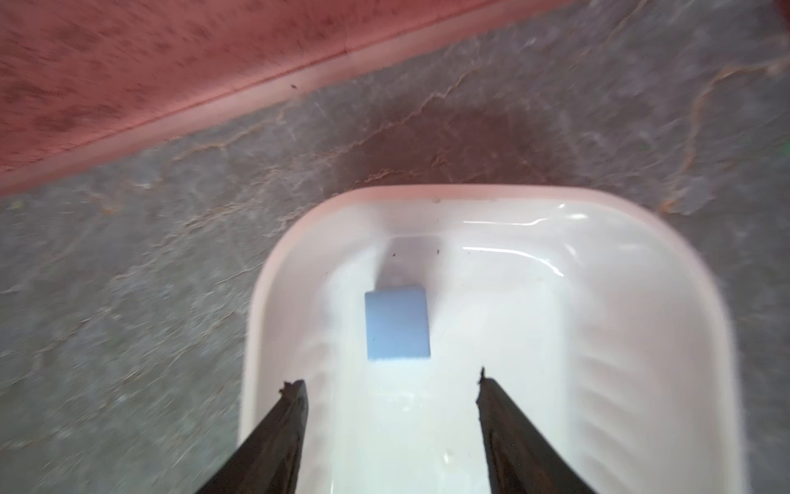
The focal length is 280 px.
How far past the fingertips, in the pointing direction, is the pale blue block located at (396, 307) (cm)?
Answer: 4.4 cm
